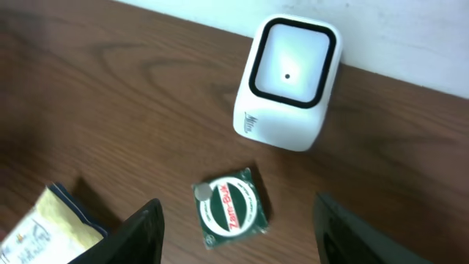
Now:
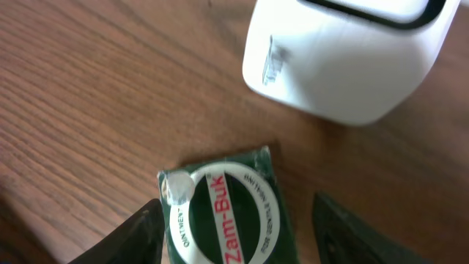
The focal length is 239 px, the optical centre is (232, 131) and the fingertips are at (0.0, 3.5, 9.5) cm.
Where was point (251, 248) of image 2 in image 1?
[242, 220]
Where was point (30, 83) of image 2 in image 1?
[112, 141]
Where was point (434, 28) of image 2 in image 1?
[318, 106]
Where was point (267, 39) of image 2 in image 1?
[243, 113]
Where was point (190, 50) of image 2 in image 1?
[203, 114]
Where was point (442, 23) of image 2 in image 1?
[323, 104]
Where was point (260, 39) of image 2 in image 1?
[240, 113]
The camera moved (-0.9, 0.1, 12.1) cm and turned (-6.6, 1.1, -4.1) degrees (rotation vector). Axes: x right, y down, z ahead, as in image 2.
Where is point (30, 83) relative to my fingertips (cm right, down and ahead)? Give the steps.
In image 1: (112, 141)
Lens distortion: small
Corrected for the turn = (112, 141) rotated by (6.6, -1.1, 4.1) degrees = (106, 105)
Disparity in x = 106 − 30 = 76 px
Pixels from centre = 106 − 232 = -126 px
Depth = (focal length × move right − pixels from centre × move ahead) ÷ disparity = (239 × (-0.9) − (-126) × 12.1) ÷ 76 = (-215.1 − (-1524.6)) ÷ 76 = 1309.5 ÷ 76 = 17.2 cm
Right of the camera ≈ -14.8 cm
Down from the camera ≈ -3.4 cm
Offset = (right, down, depth) − fingertips = (-14.8, -3.4, 17.2) − (0.0, 3.5, 9.5) = (-14.8, -6.9, 7.7) cm
Between the fingers? no
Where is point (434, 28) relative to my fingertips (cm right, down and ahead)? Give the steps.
In image 1: (318, 106)
Lens distortion: small
Corrected for the turn = (318, 106) rotated by (6.6, -1.1, 4.1) degrees = (317, 84)
Disparity in x = 317 − 434 = -117 px
Pixels from centre = 317 − 232 = 85 px
Depth = (focal length × move right − pixels from centre × move ahead) ÷ disparity = (239 × (-0.9) − 85 × 12.1) ÷ (-117) = (-215.1 − 1028.5) ÷ (-117) = -1243.6 ÷ (-117) = 10.6 cm
Right of the camera = (x − centre x) × depth ÷ focal length = (434 − 232) × 10.6 ÷ 239 = 9.0 cm
Down from the camera = (y − centre y) × depth ÷ focal length = (28 − 131) × 10.6 ÷ 239 = -4.6 cm
Offset = (right, down, depth) − fingertips = (9.0, -4.6, 10.6) − (0.0, 3.5, 9.5) = (9.0, -8.1, 1.1) cm
Between the fingers? no
